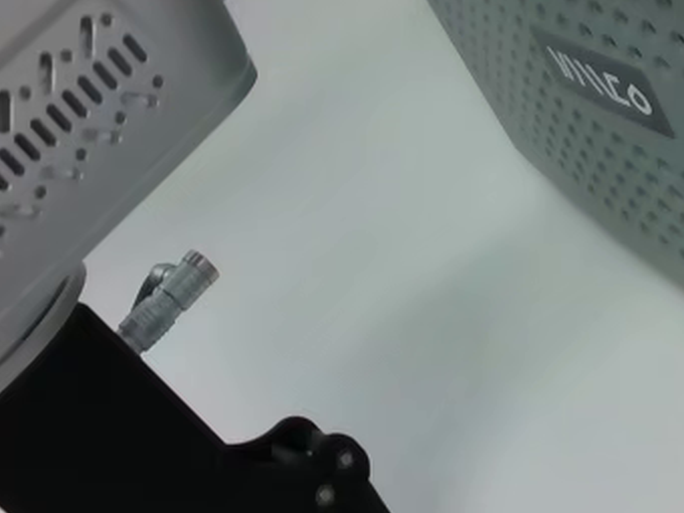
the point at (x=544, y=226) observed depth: 44cm
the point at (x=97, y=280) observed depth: 58cm
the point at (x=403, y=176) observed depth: 51cm
